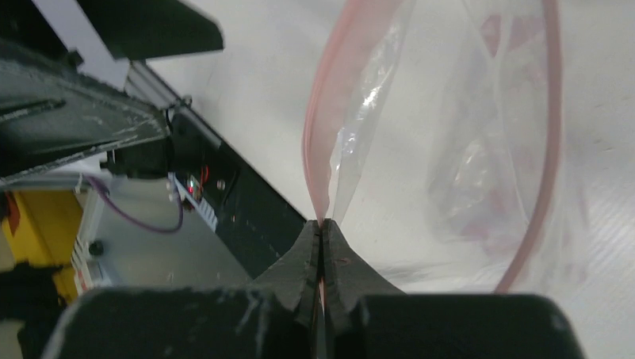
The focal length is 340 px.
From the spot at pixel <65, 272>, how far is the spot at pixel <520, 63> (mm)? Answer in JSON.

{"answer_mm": 2933}

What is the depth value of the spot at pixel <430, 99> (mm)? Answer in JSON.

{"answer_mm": 347}

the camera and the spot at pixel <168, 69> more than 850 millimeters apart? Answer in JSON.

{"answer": false}

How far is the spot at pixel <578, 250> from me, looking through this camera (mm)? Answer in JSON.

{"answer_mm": 279}

